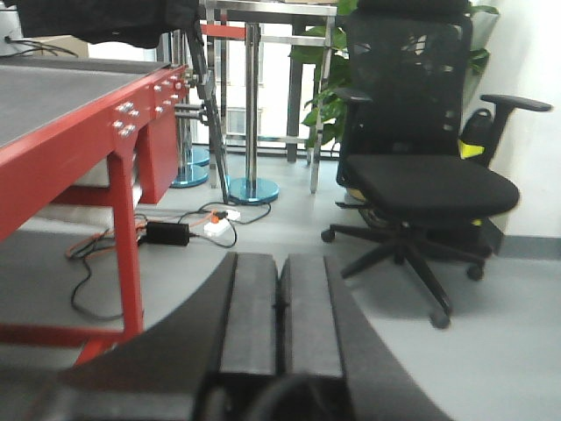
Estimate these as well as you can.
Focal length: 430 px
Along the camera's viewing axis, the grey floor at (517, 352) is 1.34 m out.
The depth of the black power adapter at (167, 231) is 2.05 m.
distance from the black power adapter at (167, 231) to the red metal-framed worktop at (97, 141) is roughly 1.34 m
